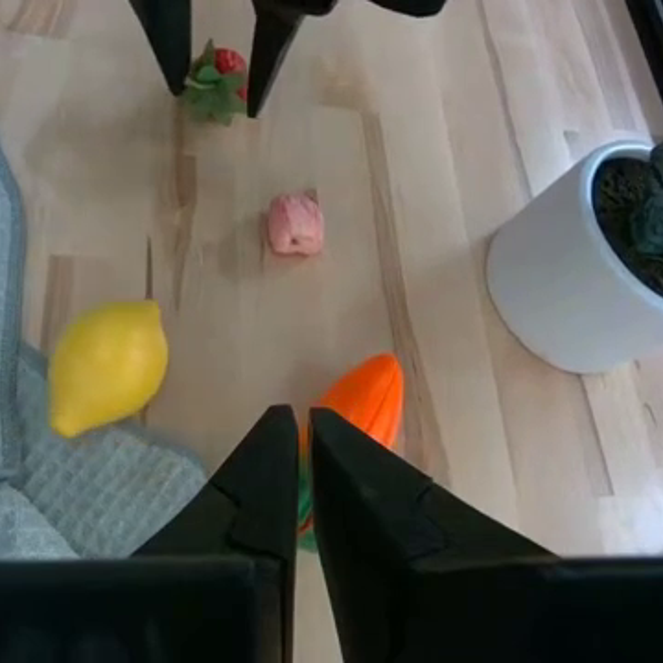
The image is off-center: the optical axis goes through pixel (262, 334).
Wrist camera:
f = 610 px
1. If the camera's axes are x right, y down, z forward, what are the coordinates of the yellow lemon relative to the camera, in metres?
-0.056, 0.013, 0.223
